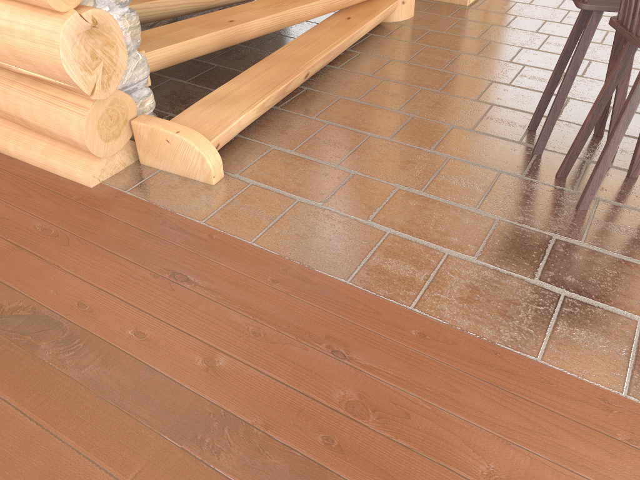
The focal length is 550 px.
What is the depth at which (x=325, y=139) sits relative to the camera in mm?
3393

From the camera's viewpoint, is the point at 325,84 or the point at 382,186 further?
the point at 325,84

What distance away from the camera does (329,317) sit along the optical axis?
2.24 metres

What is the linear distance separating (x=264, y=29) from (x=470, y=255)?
7.62 feet

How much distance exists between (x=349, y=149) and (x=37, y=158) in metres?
1.76

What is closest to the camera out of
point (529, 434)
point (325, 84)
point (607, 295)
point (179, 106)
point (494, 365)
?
point (529, 434)

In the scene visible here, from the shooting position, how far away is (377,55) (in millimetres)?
4465

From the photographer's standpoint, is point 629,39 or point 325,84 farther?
point 325,84

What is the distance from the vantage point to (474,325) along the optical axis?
7.27 ft

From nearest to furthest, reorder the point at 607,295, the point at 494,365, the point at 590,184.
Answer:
1. the point at 494,365
2. the point at 607,295
3. the point at 590,184

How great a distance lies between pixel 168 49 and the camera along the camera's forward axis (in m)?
3.29

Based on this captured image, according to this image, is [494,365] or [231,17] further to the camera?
[231,17]

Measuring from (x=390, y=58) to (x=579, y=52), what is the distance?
5.82 feet

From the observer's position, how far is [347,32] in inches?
170

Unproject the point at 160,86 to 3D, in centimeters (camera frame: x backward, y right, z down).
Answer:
(-398, -115, -110)

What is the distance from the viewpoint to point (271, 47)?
4.61 metres

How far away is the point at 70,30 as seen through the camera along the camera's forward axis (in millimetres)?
2458

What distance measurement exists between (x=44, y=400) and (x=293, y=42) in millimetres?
3100

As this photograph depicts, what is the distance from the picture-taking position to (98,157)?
296cm

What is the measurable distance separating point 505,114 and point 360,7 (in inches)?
73.2

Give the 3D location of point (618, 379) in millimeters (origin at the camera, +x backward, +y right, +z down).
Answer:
(-2015, 1085, 506)

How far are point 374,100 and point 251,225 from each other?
5.23ft

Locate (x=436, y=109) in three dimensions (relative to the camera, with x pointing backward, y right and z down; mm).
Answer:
(-3716, 781, -874)
